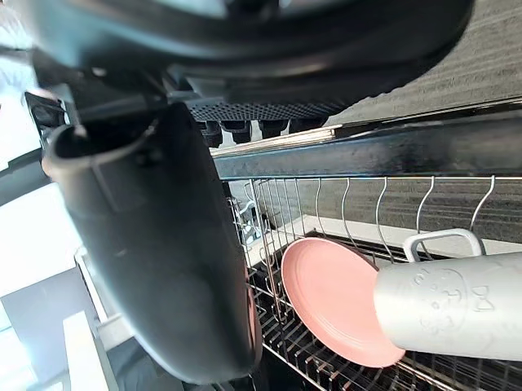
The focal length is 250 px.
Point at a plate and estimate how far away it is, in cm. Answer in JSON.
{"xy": [329, 280], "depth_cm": 36.6}
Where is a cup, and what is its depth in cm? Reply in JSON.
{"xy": [457, 307], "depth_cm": 16.3}
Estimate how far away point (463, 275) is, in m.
0.162
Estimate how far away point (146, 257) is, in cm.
5.3
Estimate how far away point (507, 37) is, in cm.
44.0
